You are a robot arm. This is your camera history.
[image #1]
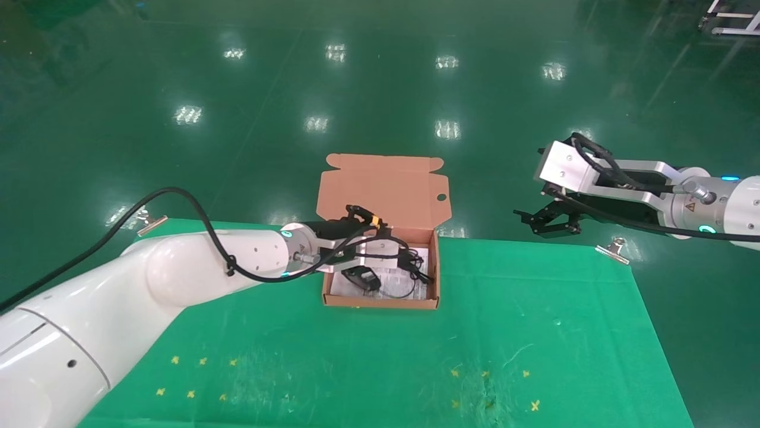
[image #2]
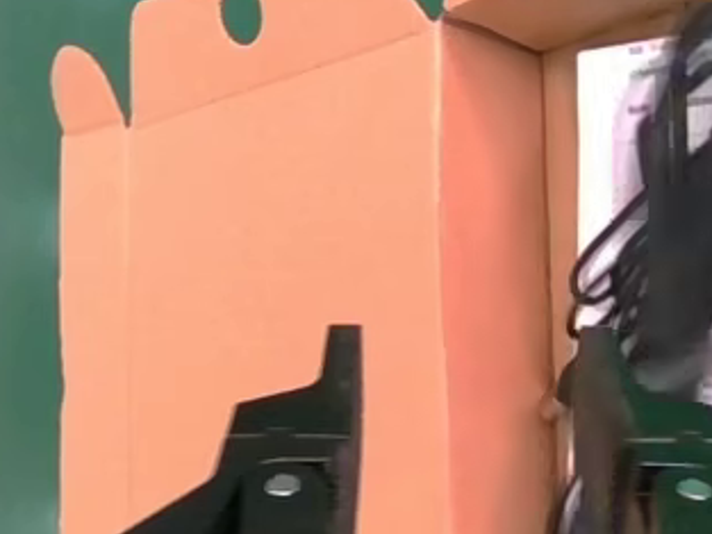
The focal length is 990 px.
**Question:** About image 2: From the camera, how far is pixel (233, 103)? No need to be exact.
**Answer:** 40 cm

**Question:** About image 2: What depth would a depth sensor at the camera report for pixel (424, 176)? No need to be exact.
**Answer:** 32 cm

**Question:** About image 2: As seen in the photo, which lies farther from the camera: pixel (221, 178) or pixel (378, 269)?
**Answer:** Pixel (221, 178)

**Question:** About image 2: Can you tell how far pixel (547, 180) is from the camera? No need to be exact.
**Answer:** 33 cm

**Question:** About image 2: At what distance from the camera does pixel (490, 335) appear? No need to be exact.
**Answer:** 32 cm

